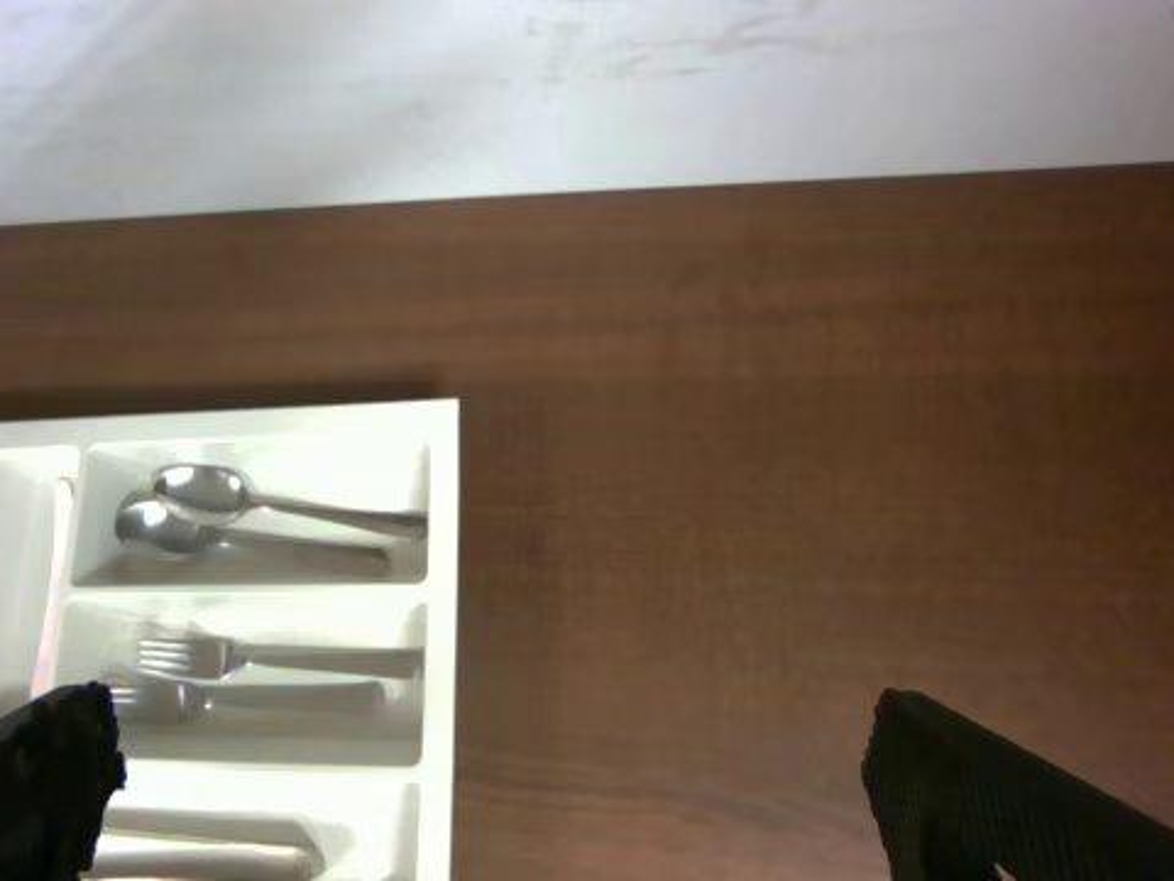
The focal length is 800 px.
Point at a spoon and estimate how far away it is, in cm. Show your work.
Position in the image: (177, 539)
Opposite edges: (115, 516), (375, 577)
Size in the image = √((375 - 115)² + (577 - 516)²) = 267 px
Real size ≈ 18.5 cm
Depth = focal length × real size / size in the image = 800 × 18.5 / 267 = 55.4 cm
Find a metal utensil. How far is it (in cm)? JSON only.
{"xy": [209, 493], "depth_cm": 54.2}
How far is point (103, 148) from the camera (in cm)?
57.8
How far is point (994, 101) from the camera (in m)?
0.49
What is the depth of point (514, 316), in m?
0.57
